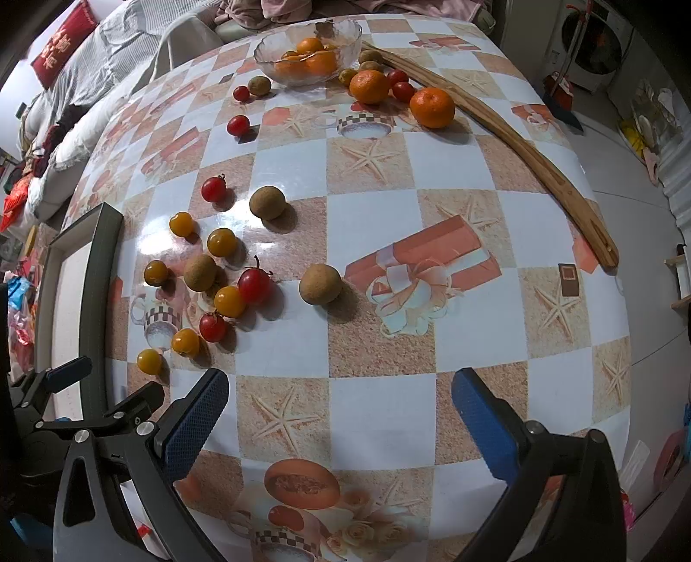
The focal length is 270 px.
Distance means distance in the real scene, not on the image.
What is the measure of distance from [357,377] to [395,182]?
140mm

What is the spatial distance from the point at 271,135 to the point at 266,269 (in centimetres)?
13.7

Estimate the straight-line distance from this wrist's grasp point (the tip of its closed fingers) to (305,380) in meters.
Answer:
0.04

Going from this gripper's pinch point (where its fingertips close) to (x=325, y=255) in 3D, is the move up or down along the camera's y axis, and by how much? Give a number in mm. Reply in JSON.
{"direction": "up", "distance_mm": 63}

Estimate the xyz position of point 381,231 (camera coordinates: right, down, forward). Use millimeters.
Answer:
(28, -43, 175)

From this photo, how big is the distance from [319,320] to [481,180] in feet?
0.53

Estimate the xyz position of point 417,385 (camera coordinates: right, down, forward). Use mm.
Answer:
(47, 55, 150)

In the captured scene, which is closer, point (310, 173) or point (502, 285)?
point (502, 285)

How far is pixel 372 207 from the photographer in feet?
0.59

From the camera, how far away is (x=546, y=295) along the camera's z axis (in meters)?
0.15

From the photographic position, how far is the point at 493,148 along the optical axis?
0.18 meters

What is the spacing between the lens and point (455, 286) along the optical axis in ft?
0.52

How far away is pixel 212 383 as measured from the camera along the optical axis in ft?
0.30

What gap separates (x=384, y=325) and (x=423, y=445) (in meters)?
0.08

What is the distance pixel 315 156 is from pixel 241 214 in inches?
3.02

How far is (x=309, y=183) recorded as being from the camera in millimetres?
193

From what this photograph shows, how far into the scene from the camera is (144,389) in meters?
0.13

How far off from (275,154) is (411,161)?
117 millimetres

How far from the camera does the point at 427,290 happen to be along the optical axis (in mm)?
161

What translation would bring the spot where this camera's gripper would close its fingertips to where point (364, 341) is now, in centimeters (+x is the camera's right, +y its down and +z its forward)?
(1.4, -0.8, 3.2)

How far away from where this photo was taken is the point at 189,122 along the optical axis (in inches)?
9.75

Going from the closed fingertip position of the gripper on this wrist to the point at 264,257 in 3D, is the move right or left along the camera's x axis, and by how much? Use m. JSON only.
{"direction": "left", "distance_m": 0.054}

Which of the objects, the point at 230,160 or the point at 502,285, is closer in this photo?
the point at 502,285

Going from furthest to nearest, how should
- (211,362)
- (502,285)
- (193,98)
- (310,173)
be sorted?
1. (193,98)
2. (310,173)
3. (211,362)
4. (502,285)

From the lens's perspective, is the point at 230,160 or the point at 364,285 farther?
the point at 230,160

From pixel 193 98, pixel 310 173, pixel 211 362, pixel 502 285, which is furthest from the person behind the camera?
pixel 193 98

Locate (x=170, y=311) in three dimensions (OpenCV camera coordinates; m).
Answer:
(-0.140, 0.013, 0.189)
